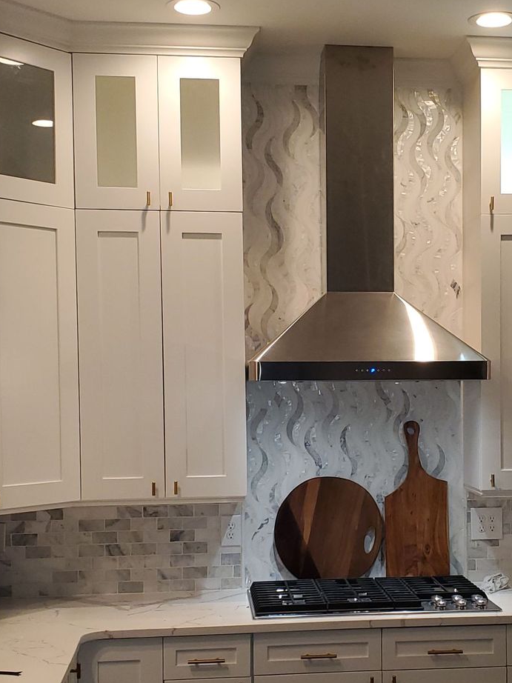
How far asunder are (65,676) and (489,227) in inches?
83.4

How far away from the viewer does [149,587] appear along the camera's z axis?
3720mm

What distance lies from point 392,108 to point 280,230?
0.61 meters

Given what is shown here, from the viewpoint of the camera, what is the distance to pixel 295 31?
356cm

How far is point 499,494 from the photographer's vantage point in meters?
3.52

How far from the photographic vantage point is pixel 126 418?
3462 mm

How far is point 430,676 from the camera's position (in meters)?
3.24

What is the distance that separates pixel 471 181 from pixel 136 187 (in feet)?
4.11

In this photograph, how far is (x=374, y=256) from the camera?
11.8 ft

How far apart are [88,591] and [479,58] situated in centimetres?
244

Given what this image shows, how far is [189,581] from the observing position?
3721 mm

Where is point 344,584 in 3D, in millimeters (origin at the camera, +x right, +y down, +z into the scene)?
(334, 922, 3655)

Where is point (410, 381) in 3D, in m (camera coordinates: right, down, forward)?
(0.57, 0.15, 3.61)

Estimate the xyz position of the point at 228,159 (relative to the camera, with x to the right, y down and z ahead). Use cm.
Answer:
(-9, -63, 353)

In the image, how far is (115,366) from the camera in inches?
137

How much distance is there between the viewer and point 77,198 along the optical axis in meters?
3.50

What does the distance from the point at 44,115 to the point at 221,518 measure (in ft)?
5.18

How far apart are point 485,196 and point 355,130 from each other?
532 mm
